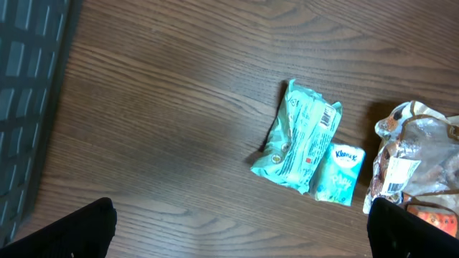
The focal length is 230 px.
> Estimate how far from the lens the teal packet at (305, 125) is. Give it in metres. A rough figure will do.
0.27
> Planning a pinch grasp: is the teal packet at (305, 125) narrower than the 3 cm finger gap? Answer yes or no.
no
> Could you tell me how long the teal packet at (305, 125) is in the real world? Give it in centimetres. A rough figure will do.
12
